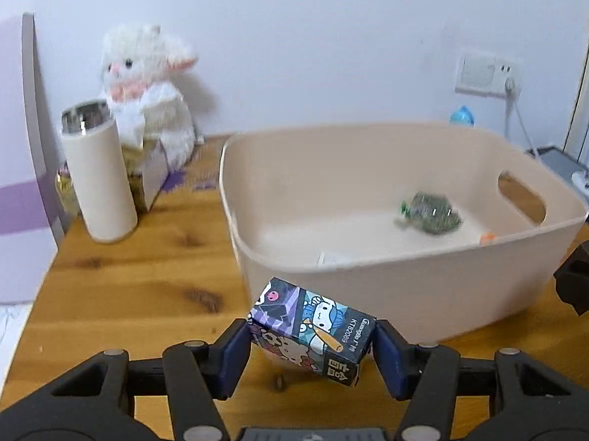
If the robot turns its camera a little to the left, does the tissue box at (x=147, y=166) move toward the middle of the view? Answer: Yes
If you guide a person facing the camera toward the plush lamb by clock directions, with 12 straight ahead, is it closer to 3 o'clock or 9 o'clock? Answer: 3 o'clock
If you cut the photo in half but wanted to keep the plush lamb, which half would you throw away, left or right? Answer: Right
